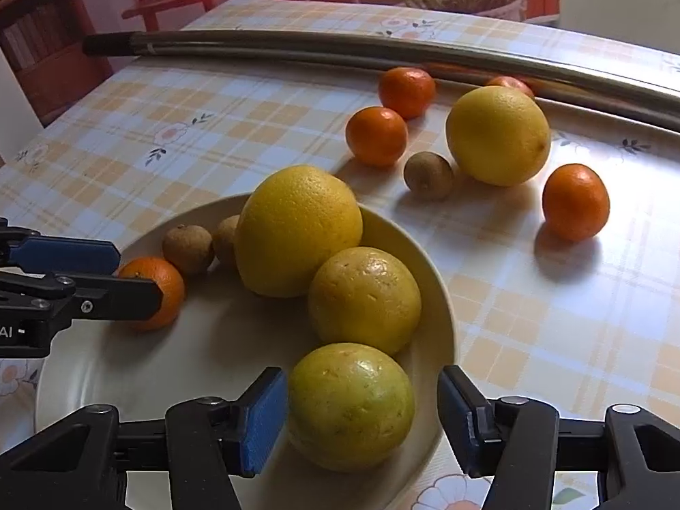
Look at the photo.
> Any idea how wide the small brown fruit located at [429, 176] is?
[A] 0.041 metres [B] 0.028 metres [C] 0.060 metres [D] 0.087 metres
B
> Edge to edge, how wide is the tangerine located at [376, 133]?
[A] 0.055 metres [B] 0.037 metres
B
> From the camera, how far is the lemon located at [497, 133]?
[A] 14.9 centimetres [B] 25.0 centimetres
B
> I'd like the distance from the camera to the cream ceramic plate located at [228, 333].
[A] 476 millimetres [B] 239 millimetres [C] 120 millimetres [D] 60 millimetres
B
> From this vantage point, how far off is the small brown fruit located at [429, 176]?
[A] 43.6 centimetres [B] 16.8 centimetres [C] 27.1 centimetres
C
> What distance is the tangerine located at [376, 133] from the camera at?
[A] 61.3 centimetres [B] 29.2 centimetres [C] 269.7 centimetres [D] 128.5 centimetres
B
